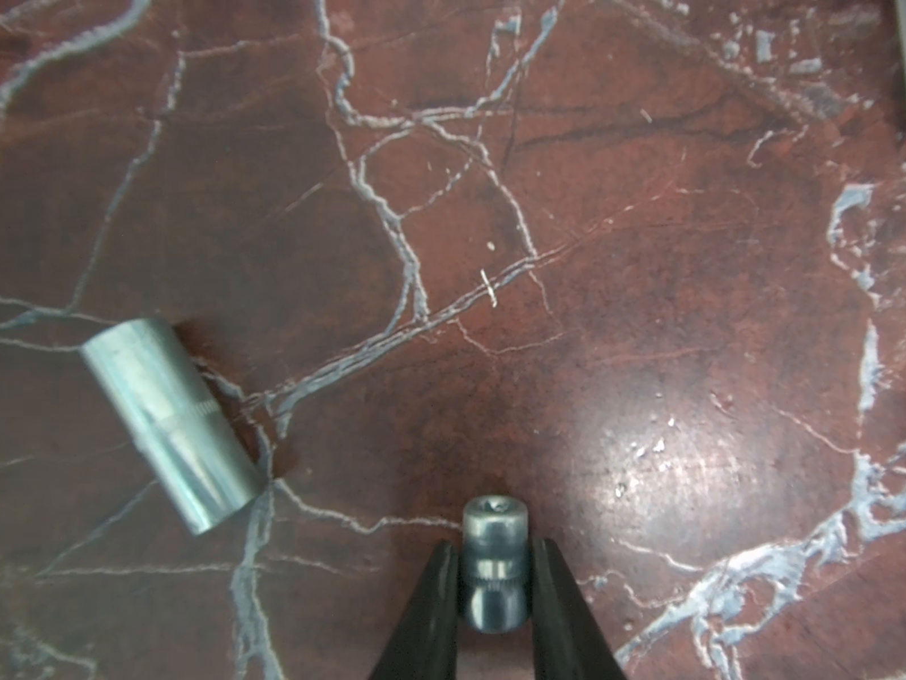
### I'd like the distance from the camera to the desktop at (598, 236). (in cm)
9.9 centimeters

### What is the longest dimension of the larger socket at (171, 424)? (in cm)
4.8 centimeters

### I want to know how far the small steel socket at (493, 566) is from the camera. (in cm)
8.6 centimeters

